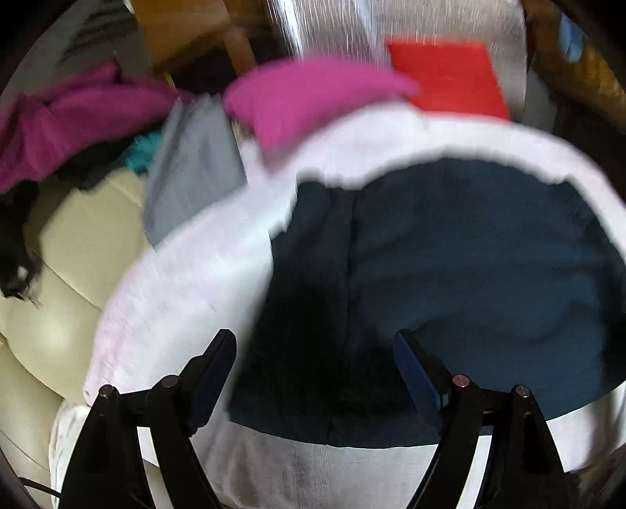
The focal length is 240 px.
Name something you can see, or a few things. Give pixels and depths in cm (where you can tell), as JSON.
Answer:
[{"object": "dark blue garment", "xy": [469, 274], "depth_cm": 15.6}, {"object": "white blanket", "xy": [187, 282], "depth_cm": 34.1}, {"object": "cream sofa", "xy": [78, 243]}]

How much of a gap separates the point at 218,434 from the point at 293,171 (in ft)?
1.61

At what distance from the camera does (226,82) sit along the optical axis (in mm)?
614

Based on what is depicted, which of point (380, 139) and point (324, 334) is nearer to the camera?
point (324, 334)

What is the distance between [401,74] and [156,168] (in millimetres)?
792

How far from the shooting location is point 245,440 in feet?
0.60

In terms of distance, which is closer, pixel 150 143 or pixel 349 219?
pixel 349 219

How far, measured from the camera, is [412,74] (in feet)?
1.81

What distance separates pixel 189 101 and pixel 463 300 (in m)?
0.90

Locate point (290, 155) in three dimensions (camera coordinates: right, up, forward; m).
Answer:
(-0.051, 0.250, 0.495)

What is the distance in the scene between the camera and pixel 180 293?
32.8 centimetres

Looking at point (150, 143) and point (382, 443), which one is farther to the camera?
point (150, 143)

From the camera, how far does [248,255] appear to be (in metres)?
0.33

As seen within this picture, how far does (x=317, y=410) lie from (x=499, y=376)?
12.9 centimetres

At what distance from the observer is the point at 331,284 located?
0.19m

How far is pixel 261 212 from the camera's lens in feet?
1.30

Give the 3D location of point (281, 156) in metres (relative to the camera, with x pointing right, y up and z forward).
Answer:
(-0.071, 0.250, 0.499)

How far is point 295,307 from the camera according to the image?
0.608 feet
